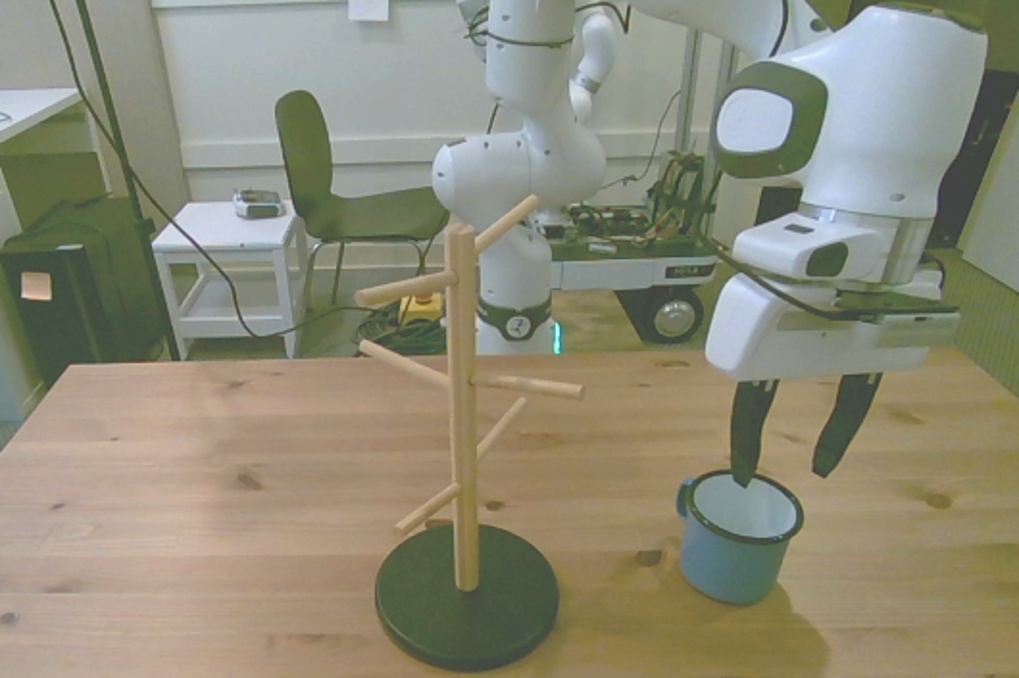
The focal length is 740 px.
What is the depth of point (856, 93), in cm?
50.0
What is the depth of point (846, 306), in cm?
55.6
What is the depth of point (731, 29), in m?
0.69
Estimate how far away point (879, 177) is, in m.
0.50
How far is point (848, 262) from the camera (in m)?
0.51
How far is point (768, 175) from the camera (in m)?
0.57
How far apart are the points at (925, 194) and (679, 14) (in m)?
0.30
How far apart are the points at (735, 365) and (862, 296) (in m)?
0.10
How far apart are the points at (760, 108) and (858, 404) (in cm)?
25.1
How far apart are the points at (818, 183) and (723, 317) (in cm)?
11.4
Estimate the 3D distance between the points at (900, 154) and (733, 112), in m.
0.13
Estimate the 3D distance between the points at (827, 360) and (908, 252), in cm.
9.2
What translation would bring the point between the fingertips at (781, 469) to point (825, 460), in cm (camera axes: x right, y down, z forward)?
4.0, -0.8, 0.5
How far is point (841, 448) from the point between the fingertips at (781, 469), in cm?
5.1
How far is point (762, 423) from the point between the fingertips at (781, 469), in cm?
7.1
